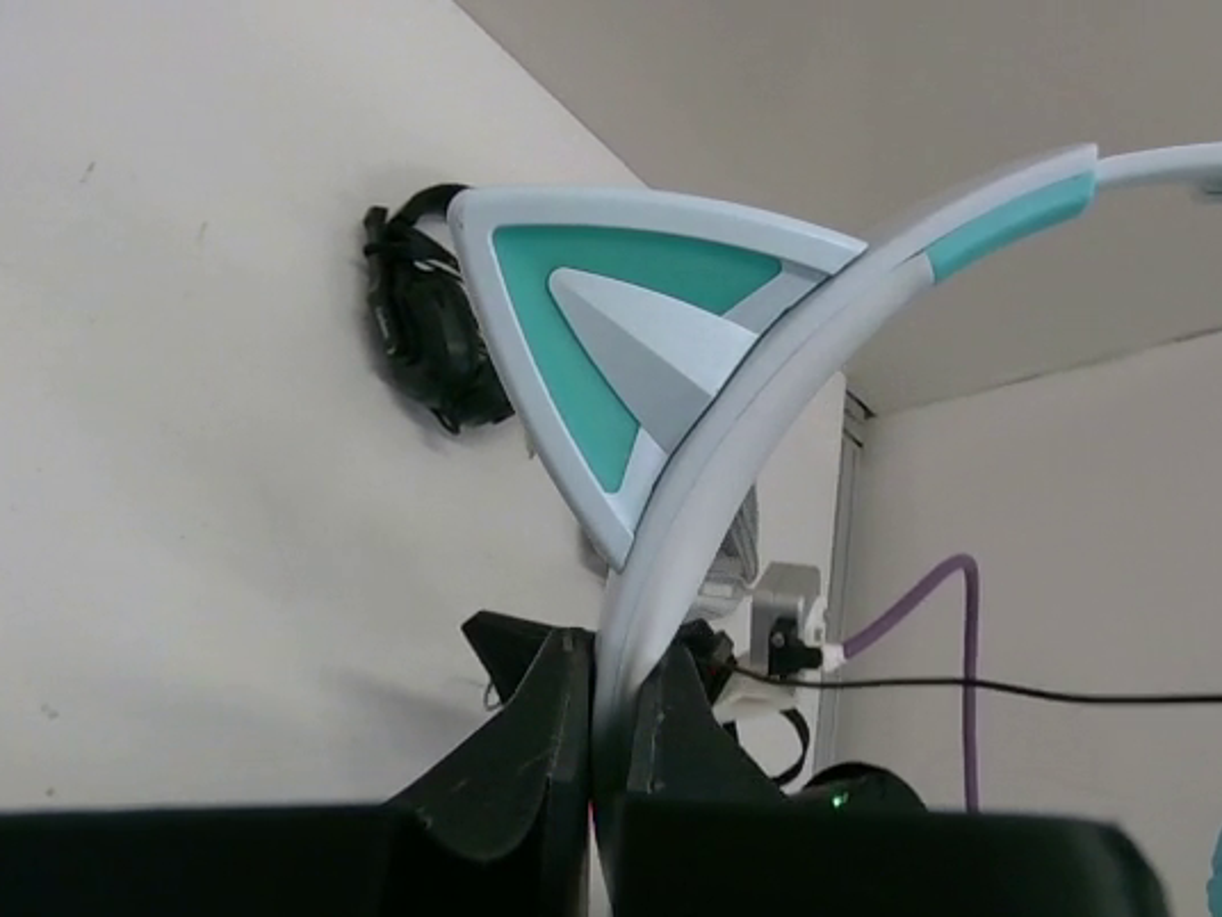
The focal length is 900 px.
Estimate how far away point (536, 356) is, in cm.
11.9
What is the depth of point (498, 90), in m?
0.749
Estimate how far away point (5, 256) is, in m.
0.467
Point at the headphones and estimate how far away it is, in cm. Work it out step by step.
Location: (441, 366)
Edge pixels: (408, 203), (455, 431)
Size in the image = √((455 - 408)² + (431 - 203)²) = 233 px
Actual size ≈ 16.3 cm
Depth = focal length · actual size / size in the image = 900 · 16.3 / 233 = 63.0 cm
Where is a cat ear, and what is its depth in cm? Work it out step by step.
Location: (623, 302)
Edge pixels: (460, 194), (716, 389)
Size in the image = √((716 - 460)² + (389 - 194)²) = 322 px
Actual size ≈ 4.2 cm
Depth = focal length · actual size / size in the image = 900 · 4.2 / 322 = 11.7 cm
